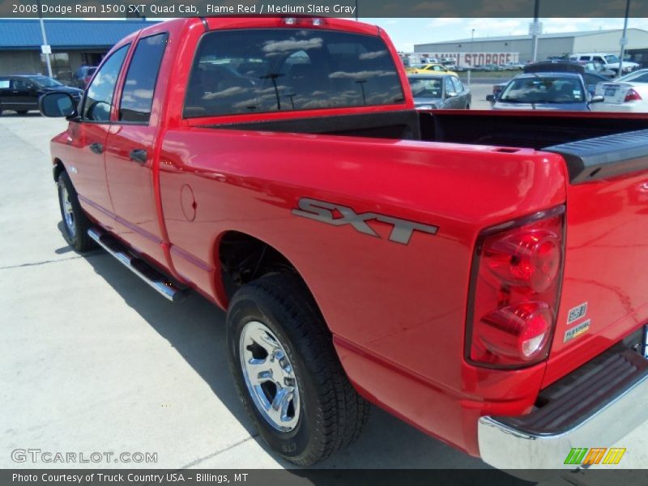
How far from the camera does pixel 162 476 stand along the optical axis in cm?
262

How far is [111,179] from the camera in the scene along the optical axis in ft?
12.6

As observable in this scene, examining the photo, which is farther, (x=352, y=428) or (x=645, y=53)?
(x=645, y=53)

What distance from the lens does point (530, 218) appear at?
152 centimetres

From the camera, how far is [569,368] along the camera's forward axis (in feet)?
6.05

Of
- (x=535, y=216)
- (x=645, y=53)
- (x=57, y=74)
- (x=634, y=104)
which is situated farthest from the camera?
(x=645, y=53)

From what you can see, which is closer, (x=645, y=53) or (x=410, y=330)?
(x=410, y=330)

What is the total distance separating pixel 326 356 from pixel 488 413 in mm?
760

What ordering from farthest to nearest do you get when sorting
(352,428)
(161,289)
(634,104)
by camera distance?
(634,104), (161,289), (352,428)

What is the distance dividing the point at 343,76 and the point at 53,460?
294cm

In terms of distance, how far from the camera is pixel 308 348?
87.8 inches

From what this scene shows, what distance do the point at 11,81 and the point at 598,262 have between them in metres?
25.0

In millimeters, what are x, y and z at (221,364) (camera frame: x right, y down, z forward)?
(-679, 803, 3574)

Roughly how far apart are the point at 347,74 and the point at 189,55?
1165 mm

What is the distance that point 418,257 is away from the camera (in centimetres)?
167

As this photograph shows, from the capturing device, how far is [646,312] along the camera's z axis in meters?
2.14

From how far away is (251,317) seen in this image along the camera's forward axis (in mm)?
2535

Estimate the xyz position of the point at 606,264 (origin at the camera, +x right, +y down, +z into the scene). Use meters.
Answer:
(0.95, 0.07, 1.82)

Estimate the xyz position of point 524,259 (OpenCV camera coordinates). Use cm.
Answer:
(57, 5, 154)

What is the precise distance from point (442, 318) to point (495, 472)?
1.35 metres

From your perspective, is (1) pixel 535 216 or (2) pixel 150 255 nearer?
(1) pixel 535 216

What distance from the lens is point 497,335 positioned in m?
1.60

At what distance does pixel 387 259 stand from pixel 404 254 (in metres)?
0.07
